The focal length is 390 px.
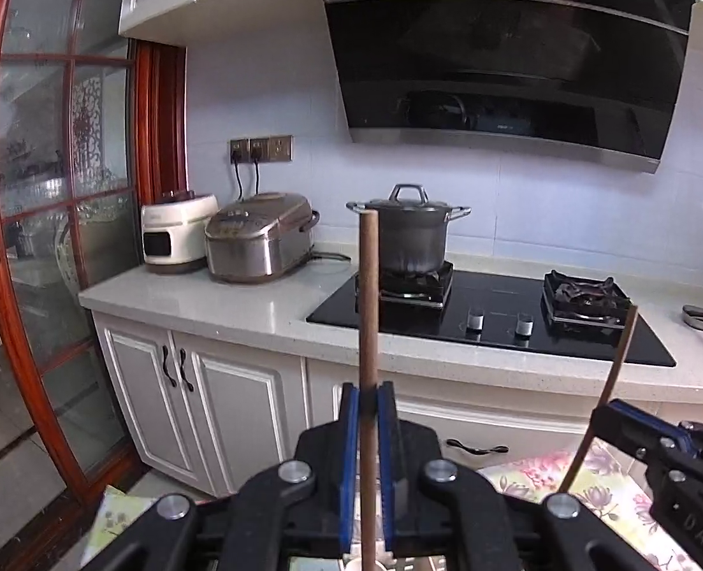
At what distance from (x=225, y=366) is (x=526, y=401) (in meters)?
0.671

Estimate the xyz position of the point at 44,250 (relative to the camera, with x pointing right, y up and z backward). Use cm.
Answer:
(-101.4, 12.4, -100.2)

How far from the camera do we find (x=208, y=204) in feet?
3.851

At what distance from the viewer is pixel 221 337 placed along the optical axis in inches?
32.61

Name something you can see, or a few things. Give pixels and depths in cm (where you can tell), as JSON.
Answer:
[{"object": "light brown chopstick", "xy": [368, 294]}, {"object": "kitchen counter", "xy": [243, 307], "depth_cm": 90.5}, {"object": "lidded pot", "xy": [412, 234], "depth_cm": 86.4}, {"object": "gas hob", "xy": [498, 320], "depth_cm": 81.7}, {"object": "glass sliding door", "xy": [51, 199]}]

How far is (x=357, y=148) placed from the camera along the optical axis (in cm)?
120.2

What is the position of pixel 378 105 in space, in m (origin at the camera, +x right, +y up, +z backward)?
(0.069, 0.492, -0.995)

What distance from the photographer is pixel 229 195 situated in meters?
1.410

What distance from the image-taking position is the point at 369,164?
1.206 meters

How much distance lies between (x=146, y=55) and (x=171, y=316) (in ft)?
3.549

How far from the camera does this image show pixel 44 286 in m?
1.019

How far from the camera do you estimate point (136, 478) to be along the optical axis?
4.283 feet

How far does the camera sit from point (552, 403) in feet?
2.125

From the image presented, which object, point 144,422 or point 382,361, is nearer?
point 382,361

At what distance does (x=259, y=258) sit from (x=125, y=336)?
0.466 m

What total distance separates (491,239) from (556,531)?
118.4 cm

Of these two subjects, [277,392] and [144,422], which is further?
[144,422]

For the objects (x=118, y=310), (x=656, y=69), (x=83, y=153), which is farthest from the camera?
(x=83, y=153)
